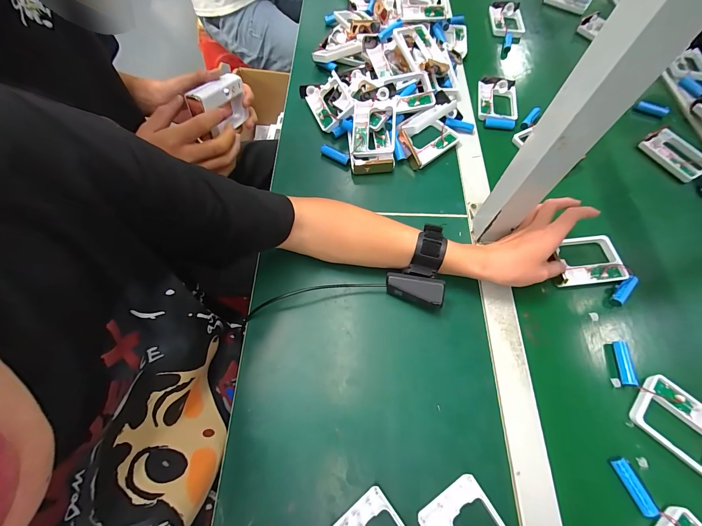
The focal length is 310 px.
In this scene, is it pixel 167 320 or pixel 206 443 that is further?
pixel 206 443

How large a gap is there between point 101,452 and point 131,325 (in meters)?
0.096

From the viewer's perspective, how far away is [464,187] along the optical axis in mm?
471

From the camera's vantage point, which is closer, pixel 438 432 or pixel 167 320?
pixel 167 320

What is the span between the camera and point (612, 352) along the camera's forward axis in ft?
1.239

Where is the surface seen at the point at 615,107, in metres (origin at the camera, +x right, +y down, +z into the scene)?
(0.202, -0.119, 0.234)

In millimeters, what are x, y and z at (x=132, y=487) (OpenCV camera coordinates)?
(-177, 182, 249)

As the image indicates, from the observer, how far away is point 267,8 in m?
1.048

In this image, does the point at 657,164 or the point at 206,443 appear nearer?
the point at 206,443

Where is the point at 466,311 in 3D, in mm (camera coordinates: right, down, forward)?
(148, 63, 393)

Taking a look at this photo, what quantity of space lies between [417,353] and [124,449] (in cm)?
29.2

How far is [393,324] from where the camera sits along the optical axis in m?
0.381

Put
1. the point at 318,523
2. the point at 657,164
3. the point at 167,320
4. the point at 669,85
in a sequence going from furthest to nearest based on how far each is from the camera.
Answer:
the point at 669,85 > the point at 657,164 > the point at 318,523 > the point at 167,320

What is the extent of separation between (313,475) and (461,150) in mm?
507

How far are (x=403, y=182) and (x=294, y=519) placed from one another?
0.442 metres

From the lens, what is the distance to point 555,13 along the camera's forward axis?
75.0 cm

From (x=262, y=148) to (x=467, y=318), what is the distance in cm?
57.6

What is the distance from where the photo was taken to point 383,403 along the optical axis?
34.1 centimetres

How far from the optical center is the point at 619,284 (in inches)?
16.11

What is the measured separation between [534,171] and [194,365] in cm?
39.7

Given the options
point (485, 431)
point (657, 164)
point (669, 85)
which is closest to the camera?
point (485, 431)

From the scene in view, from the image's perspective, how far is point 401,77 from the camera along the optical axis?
538 millimetres

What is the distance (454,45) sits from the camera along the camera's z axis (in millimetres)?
623
